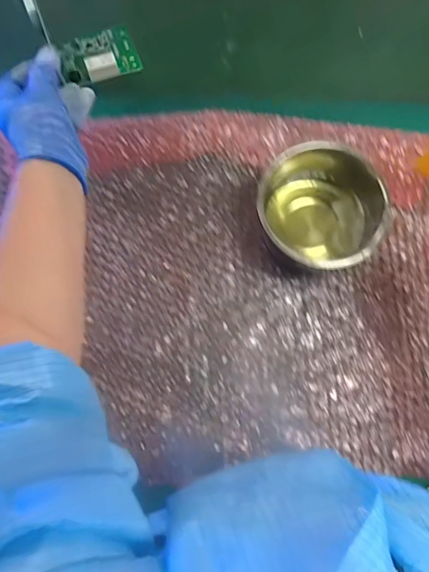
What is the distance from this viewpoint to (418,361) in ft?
1.467

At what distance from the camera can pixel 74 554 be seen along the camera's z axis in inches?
7.24

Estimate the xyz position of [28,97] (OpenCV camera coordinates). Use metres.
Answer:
(-0.158, -0.161, 0.371)

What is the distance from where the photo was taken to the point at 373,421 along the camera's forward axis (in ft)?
1.433

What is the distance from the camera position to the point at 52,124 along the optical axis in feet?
1.163

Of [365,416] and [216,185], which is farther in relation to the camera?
[216,185]

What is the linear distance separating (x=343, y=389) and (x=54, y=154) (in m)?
0.347

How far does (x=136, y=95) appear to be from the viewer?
1.728 feet

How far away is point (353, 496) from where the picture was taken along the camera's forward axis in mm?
226

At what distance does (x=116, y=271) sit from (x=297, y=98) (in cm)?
29.8

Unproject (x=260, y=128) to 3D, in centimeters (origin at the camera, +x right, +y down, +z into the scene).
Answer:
(5.1, -17.2, 47.7)

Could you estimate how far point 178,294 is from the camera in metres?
0.459

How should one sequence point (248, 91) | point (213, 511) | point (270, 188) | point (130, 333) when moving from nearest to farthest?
1. point (213, 511)
2. point (270, 188)
3. point (130, 333)
4. point (248, 91)

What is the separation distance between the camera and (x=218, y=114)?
474 millimetres

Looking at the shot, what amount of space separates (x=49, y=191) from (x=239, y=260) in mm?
211

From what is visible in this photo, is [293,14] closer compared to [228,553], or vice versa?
[228,553]

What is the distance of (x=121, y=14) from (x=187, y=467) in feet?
1.679

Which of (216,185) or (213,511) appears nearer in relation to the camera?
(213,511)

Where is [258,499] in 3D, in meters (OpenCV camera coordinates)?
(0.023, 0.112, 0.228)

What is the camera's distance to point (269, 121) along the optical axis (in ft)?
1.560

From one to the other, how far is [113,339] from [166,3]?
0.402 m

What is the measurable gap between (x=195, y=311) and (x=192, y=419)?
108mm

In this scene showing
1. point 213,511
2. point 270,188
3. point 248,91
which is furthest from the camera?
point 248,91
